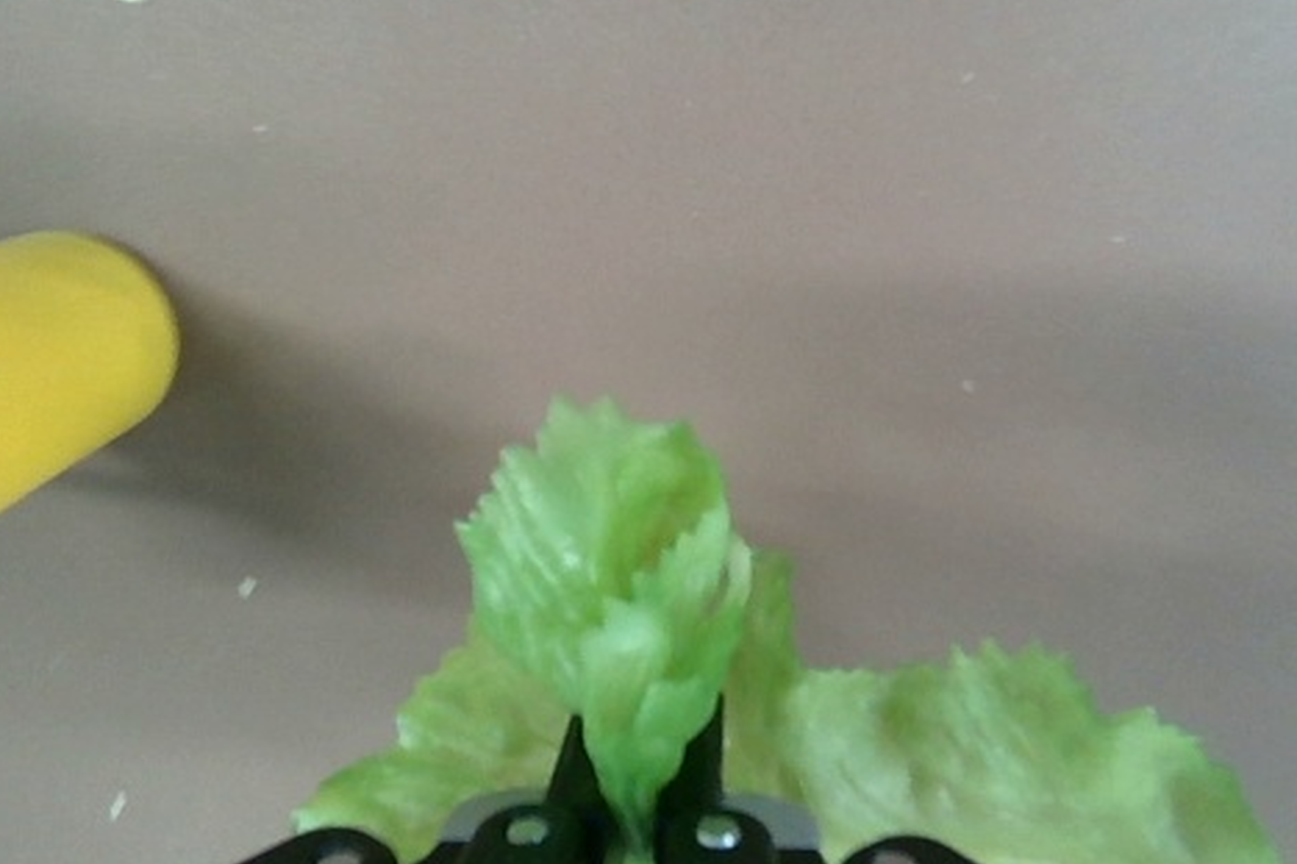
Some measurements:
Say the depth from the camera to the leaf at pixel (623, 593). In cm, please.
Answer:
13.5 cm
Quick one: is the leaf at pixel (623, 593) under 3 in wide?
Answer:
yes
